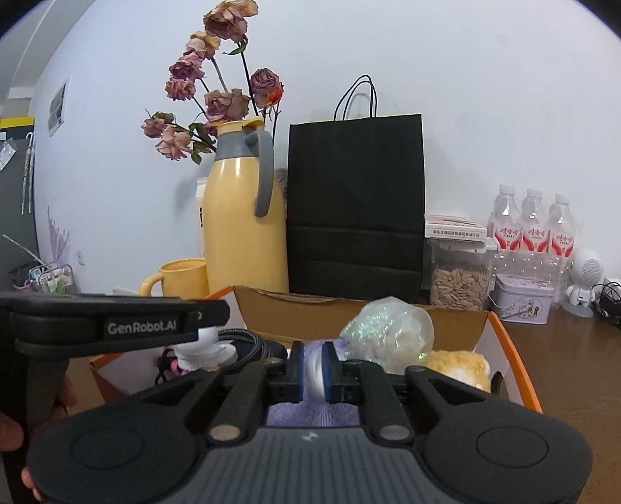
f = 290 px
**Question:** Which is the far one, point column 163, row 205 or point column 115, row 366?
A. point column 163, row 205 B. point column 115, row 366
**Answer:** A

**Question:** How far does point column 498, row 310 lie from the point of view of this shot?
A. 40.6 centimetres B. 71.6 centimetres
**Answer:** A

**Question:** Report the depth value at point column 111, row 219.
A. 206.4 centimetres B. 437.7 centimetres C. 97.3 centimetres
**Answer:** C

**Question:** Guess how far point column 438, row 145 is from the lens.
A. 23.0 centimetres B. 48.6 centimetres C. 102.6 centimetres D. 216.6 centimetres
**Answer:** B

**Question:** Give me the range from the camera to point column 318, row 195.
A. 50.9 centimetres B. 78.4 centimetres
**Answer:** A

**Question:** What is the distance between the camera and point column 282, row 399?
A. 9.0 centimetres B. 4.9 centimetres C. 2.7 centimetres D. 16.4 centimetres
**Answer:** A

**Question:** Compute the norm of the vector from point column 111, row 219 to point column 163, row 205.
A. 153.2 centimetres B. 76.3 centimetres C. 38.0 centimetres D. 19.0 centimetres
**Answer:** C

